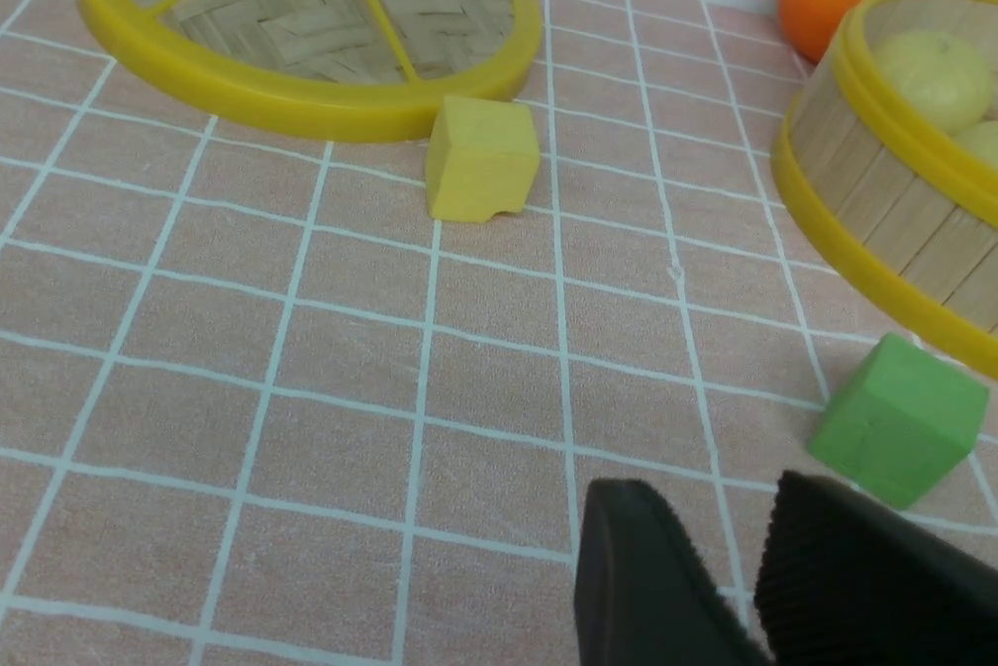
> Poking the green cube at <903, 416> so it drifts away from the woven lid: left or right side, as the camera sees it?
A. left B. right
A
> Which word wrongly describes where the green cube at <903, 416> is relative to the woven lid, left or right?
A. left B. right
A
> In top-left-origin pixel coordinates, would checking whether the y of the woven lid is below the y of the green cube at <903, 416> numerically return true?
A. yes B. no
A
